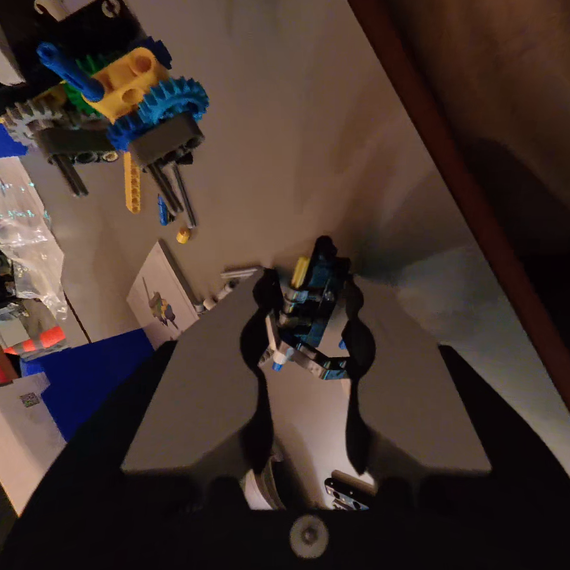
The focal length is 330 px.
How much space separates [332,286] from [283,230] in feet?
0.17

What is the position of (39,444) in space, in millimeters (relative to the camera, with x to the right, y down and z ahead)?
(-193, 128, 275)

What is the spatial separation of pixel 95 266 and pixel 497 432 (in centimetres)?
44.2

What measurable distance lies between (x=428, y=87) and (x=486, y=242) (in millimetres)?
78

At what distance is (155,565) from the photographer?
1.80 inches

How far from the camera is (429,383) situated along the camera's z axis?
0.08 metres

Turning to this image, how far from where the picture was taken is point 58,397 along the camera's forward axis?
0.964ft

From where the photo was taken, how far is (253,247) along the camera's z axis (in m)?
0.20

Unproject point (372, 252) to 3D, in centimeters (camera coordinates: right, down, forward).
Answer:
(3.9, -1.3, 14.3)

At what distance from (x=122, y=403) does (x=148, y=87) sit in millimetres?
88

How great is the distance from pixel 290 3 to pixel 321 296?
0.11m

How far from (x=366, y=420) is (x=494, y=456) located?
0.03 meters

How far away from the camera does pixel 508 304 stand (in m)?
0.11

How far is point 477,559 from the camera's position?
1.67 inches

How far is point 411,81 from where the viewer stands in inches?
4.97

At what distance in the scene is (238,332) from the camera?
0.325 ft

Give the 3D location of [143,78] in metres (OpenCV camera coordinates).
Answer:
(-0.038, -0.057, 0.102)

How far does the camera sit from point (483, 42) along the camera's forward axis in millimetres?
128
